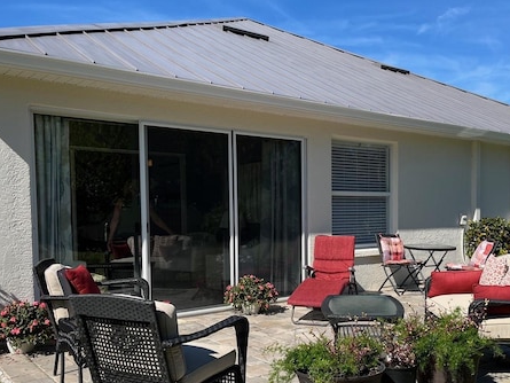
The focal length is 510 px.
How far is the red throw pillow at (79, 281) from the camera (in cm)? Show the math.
Edges: (78, 265), (96, 294)
Real span ≈ 28.4 cm
Span in pixels = √((96 - 78)² + (294 - 265)²) = 34 px
Depth = focal length × real span / span in pixels = 510 × 28.4 / 34 = 426.0 cm
